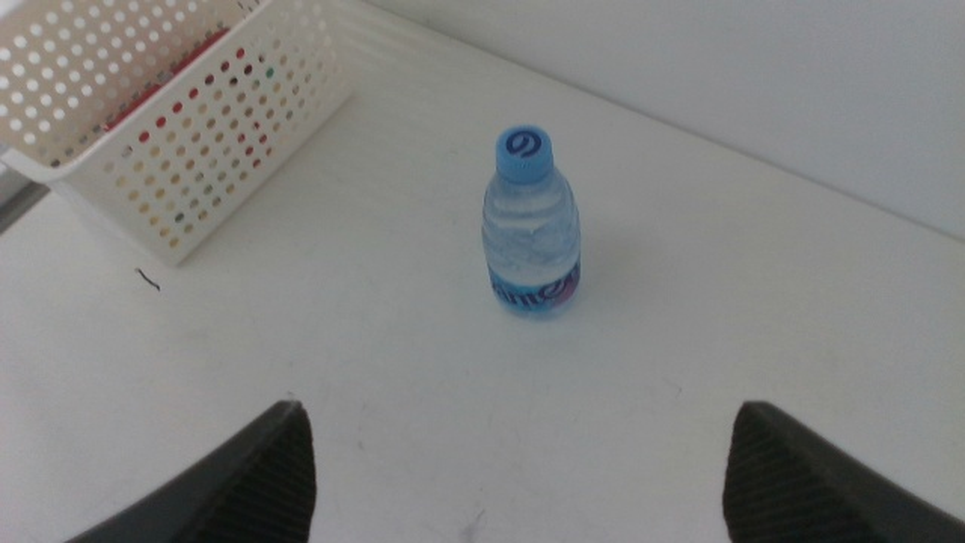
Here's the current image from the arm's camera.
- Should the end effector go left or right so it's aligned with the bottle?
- Should be right.
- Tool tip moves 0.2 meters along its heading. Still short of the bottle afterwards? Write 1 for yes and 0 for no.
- 1
